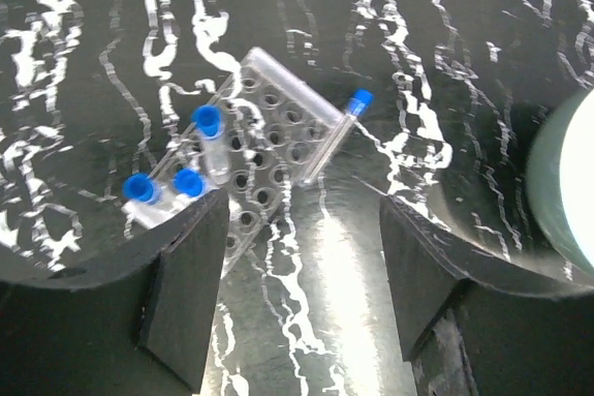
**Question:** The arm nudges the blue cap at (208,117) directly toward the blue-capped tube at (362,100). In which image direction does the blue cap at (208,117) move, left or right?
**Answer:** Right.

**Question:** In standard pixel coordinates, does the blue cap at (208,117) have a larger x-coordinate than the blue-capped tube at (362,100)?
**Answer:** No.

